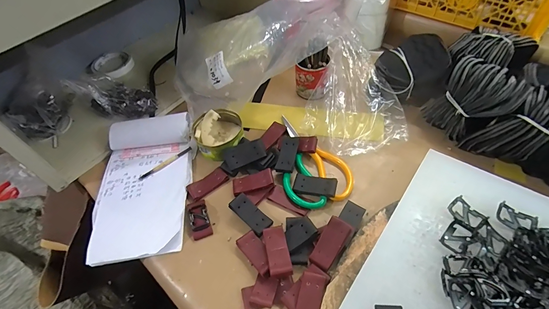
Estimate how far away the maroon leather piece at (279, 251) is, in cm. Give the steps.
Endpoints: (272, 227), (282, 278)
Actual span ≈ 6.4 cm
Apparent span = sqrt((282 - 272)^2 + (278 - 227)^2) = 52 px
Focal length ≈ 290 px
Distance = focal length * actual span / apparent span = 290 * 6.4 / 52 = 35.7 cm
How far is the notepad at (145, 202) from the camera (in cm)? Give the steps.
Endpoints: (152, 118), (133, 259)
Actual span ≈ 22.3 cm
Apparent span = sqrt((152 - 133)^2 + (259 - 118)^2) = 142 px
Distance = focal length * actual span / apparent span = 290 * 22.3 / 142 = 45.5 cm
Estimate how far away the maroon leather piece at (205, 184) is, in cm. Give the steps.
Endpoints: (188, 195), (225, 173)
Actual span ≈ 6.9 cm
Apparent span = sqrt((225 - 188)^2 + (195 - 173)^2) = 43 px
Distance = focal length * actual span / apparent span = 290 * 6.9 / 43 = 46.5 cm
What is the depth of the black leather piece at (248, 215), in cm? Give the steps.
Endpoints: (234, 197), (266, 228)
Actual span ≈ 6.2 cm
Apparent span = sqrt((266 - 234)^2 + (228 - 197)^2) = 45 px
Distance = focal length * actual span / apparent span = 290 * 6.2 / 45 = 40.0 cm
